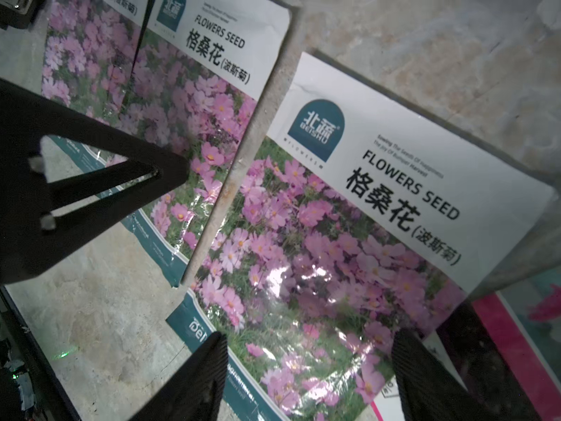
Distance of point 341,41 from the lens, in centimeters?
10.6 cm.

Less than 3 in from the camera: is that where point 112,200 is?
Nope.

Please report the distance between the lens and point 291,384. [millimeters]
125 mm.

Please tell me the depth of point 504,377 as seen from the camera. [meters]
0.080 m.

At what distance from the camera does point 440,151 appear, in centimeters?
8.7 cm.

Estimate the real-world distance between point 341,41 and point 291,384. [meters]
0.161 m.

